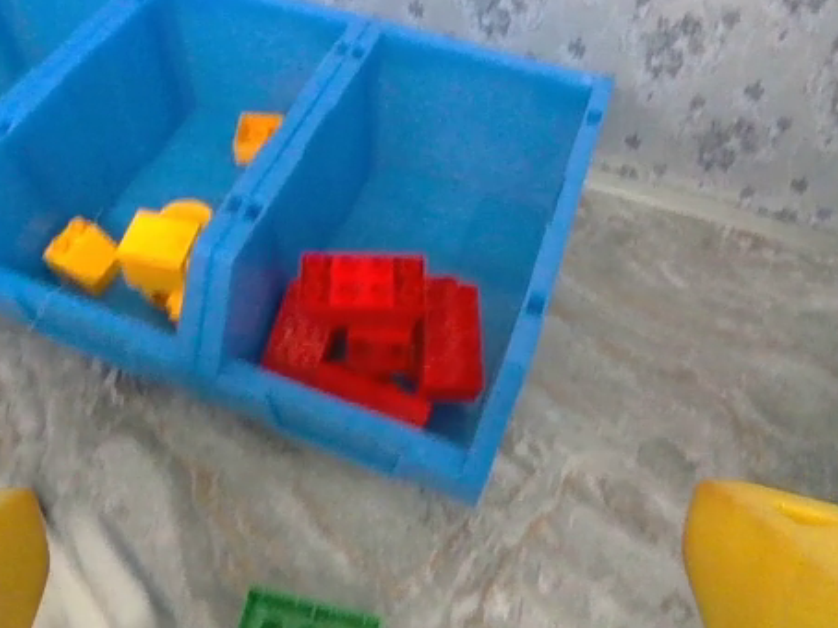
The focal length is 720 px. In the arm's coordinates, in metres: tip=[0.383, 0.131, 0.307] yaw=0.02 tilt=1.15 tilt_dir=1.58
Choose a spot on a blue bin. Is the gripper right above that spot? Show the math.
Blue bin: at (95, 76)
Spot straight below the gripper: below the picture
Gap right in the picture ≈ -0.157 m
Gap up in the picture ≈ 0.335 m
Picture right, in the arm's axes = (cos(yaw), sin(yaw)) = (cos(0.02), sin(0.02)) = (1.000, 0.020)
Picture up, in the arm's axes = (-sin(yaw), cos(yaw)) = (-0.020, 1.000)
Move = gap right × picture right + gap up × picture up = -0.157 × (1.000, 0.020) + 0.335 × (-0.020, 1.000) = (-0.164, 0.332) m
Target = tip + move = (0.383, 0.131) + (-0.164, 0.332) = (0.219, 0.463) m
Length of the move = √((-0.164)² + 0.332²) = 0.370 m
Lined up (within 0.02 m)? 0.370 ≥ 0.02, so no
